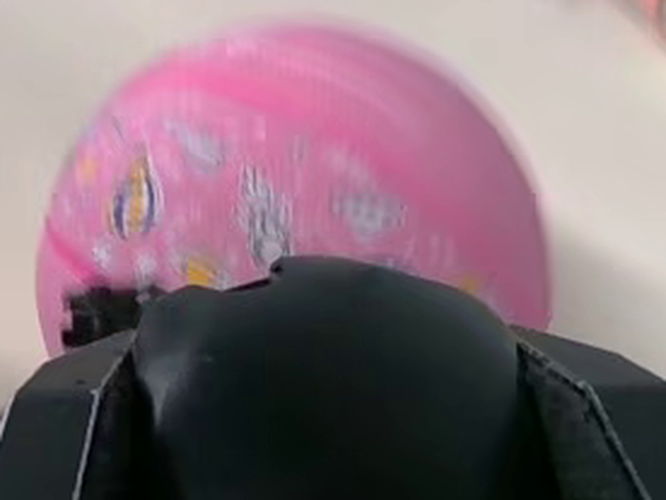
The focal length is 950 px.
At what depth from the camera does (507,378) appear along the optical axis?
83 millimetres

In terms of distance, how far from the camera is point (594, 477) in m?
0.07

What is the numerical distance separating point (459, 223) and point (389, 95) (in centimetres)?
4.4

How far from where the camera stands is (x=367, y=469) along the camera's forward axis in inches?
2.86

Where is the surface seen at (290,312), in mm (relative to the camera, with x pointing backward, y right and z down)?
(-83, -4, 5)

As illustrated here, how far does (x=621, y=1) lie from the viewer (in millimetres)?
678

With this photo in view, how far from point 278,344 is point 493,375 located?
0.02 metres

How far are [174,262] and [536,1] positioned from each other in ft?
1.59

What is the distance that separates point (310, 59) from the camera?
0.966 ft

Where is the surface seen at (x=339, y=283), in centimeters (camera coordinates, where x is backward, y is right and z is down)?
(-8.7, 0.0, 0.3)

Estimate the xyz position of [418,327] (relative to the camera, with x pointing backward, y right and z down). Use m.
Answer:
(-0.084, 0.007, 0.007)

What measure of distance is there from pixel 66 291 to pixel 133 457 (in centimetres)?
22.4

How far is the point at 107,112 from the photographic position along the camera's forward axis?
310mm

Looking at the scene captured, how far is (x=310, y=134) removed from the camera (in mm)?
276

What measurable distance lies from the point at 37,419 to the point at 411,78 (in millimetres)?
244

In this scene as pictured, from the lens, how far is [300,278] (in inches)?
3.44

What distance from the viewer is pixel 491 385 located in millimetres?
81
